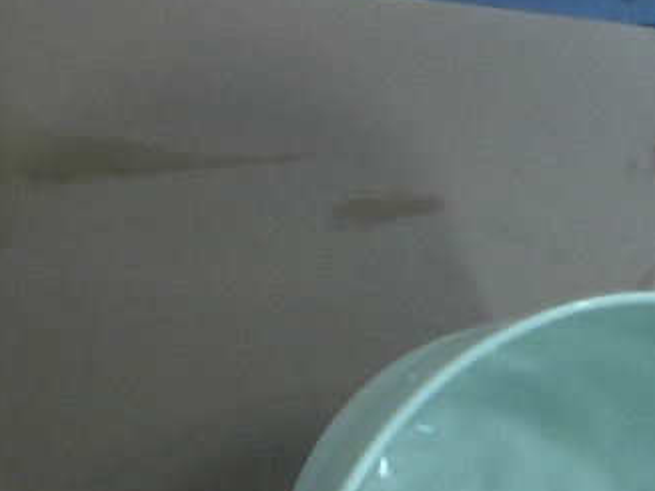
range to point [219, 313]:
21 cm
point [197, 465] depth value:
21 cm
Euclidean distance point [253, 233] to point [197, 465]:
5 cm
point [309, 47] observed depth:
22 cm
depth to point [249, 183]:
21 cm
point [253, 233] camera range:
21 cm
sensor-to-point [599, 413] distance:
21 cm
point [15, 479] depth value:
20 cm
